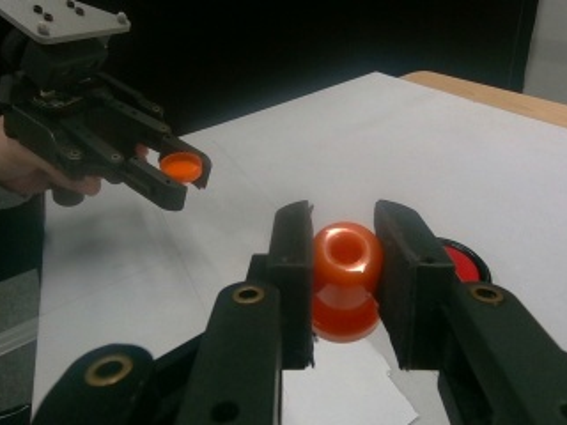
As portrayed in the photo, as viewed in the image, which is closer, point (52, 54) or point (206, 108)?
point (52, 54)

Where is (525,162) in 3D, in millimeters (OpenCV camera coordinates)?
(223, -47, 340)

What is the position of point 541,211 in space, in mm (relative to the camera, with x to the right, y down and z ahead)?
(199, -1, 282)

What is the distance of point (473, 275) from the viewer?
23.0 centimetres

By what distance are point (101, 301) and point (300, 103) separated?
1.236ft

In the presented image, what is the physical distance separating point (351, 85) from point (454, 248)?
390mm

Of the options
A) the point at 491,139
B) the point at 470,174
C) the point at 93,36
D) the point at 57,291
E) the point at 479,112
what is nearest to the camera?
the point at 93,36

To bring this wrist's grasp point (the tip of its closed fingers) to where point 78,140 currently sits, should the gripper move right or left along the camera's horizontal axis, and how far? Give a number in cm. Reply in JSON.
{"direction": "left", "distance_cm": 14.3}

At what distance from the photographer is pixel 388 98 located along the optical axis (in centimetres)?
51.6

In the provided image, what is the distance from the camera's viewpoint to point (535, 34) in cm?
145.8

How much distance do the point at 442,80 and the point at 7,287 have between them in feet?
4.87

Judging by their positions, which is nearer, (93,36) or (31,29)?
(31,29)

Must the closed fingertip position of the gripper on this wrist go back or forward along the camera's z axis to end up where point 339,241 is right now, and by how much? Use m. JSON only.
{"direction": "back", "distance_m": 0.028}

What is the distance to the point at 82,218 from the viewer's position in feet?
1.31

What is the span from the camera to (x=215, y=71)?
68.7 cm

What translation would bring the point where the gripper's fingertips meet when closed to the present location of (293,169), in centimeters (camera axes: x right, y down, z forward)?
(-0.6, -5.2, 29.4)

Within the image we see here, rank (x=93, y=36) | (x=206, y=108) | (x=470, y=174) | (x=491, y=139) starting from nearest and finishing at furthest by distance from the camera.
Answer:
(x=93, y=36) < (x=470, y=174) < (x=491, y=139) < (x=206, y=108)

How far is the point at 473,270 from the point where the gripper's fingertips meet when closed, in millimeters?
162

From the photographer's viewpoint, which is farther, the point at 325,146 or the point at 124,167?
the point at 325,146

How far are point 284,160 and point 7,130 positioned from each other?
0.24 meters

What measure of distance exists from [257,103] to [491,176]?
472mm

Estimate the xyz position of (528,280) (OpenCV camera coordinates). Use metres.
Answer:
(0.156, 0.043, 0.233)

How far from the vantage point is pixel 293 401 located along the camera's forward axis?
0.20 m

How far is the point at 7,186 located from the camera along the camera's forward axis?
0.29 metres

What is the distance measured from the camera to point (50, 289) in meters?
0.32

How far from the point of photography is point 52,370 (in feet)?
0.83

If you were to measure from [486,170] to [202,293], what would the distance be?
0.27 meters
